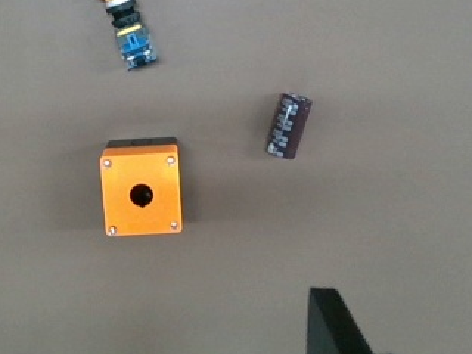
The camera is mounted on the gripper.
Cutting the photo along a vertical line between the orange-capped button at (x=127, y=28) and the small dark cylinder at (x=288, y=126), which half, left or right, would the orange-capped button at (x=127, y=28) end up in? Left
Which direction, as seen by the camera, would carry the orange-capped button at (x=127, y=28) toward the small dark cylinder at (x=288, y=126) rather than away from it: left or right? Right
If the image is read out row by row starting from the top, is the small dark cylinder at (x=288, y=126) reached before the orange-capped button at (x=127, y=28)? No
